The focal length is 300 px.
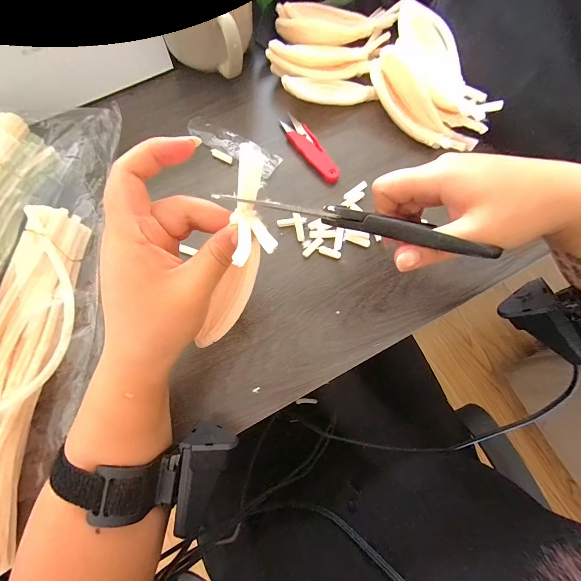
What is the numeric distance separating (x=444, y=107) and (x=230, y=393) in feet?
1.235

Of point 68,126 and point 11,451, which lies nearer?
point 11,451

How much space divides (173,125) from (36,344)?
281 mm

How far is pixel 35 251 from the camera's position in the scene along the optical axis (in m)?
0.263

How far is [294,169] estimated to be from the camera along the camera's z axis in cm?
34.9

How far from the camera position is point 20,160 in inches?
10.71

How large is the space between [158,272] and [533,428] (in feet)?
4.109

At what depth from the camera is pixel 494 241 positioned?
7.80 inches

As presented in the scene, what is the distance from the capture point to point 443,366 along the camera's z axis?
1.047m

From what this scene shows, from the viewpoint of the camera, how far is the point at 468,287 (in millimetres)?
314

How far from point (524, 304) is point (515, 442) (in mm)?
1054

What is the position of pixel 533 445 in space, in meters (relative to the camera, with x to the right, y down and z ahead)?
(0.773, 0.499, 0.964)

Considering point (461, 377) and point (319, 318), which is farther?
point (461, 377)

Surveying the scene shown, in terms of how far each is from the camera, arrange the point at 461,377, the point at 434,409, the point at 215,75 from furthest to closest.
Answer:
the point at 461,377 > the point at 434,409 > the point at 215,75

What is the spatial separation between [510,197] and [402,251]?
0.236ft

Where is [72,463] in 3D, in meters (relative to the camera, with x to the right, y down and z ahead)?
(-0.139, 0.111, 0.179)

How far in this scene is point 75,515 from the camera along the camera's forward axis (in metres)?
0.175

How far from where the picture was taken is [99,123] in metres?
0.317

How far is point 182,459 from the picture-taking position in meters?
0.202

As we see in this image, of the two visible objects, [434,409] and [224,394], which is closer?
[224,394]

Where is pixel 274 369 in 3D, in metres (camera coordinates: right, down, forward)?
(-0.015, 0.075, 0.279)

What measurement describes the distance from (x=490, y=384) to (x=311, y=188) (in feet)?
3.441

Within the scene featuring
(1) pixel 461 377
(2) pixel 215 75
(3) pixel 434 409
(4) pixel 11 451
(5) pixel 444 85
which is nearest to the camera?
(4) pixel 11 451
